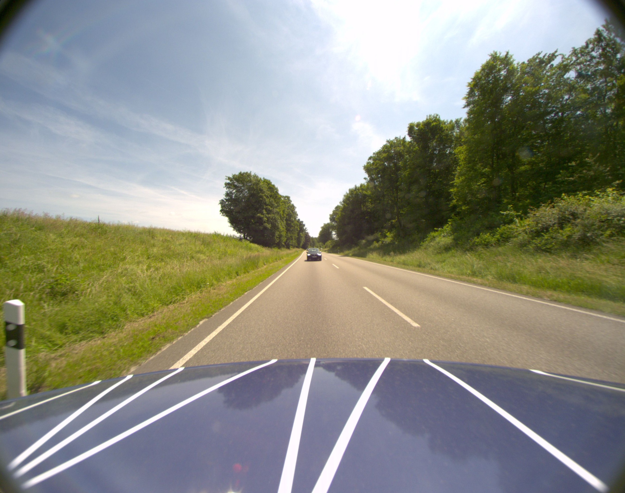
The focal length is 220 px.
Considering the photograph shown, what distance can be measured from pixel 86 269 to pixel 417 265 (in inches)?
704

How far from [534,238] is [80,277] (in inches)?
804

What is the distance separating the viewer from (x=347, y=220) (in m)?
70.7

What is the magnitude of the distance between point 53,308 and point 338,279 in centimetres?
977

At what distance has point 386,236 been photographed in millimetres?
50914

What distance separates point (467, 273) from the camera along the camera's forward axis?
37.3 ft

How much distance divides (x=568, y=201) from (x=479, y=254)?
6.11m

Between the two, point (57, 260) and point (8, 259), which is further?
point (57, 260)

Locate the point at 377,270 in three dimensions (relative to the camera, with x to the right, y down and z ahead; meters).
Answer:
(4.23, 1.46, 14.70)

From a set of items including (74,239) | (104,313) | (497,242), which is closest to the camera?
(104,313)

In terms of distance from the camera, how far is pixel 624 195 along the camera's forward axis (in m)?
12.8

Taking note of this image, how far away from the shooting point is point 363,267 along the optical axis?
16941mm

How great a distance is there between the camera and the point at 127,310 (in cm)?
529

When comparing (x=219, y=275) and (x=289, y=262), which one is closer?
(x=219, y=275)

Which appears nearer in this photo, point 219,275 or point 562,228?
point 219,275

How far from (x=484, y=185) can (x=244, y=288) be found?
93.7 feet

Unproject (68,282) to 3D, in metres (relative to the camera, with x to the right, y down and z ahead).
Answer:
(-6.79, 0.92, 6.07)

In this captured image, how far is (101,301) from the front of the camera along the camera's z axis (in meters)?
5.28

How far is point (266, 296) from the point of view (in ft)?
25.6

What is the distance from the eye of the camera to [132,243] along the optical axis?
11.1m

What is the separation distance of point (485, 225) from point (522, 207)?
2579mm

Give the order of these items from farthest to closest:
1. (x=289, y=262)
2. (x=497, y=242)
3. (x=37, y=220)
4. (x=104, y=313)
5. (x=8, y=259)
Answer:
(x=289, y=262) → (x=497, y=242) → (x=37, y=220) → (x=8, y=259) → (x=104, y=313)

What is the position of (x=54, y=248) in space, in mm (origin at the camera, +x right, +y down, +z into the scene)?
(-10069, -39, 8536)
